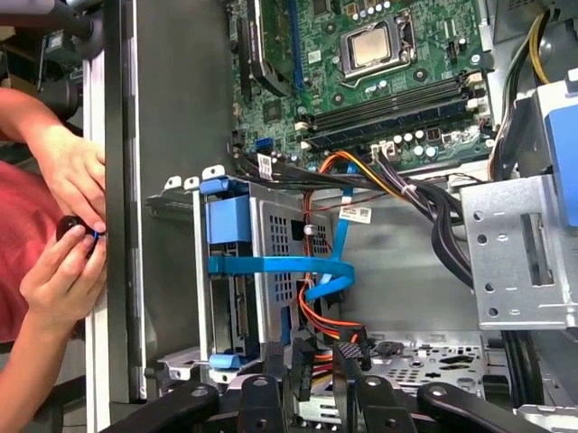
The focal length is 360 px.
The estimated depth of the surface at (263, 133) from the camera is 38.0 centimeters.
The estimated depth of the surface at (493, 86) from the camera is 29.0 centimeters.
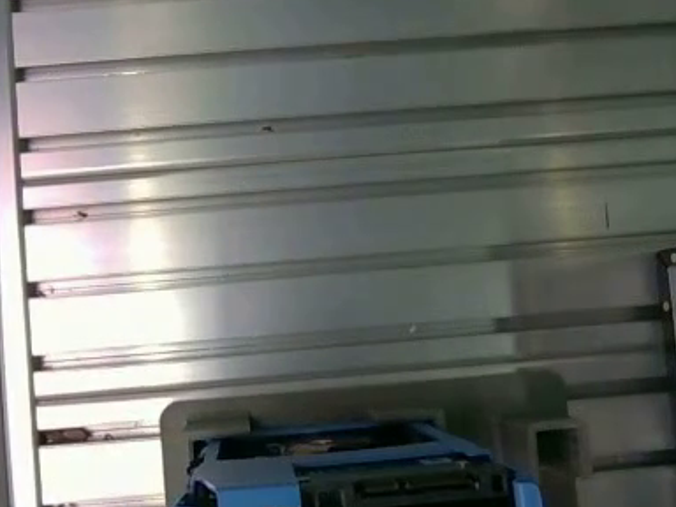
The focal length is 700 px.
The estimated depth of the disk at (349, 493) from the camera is 22.3 centimeters.
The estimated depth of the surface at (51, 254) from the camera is 36.6 centimeters.
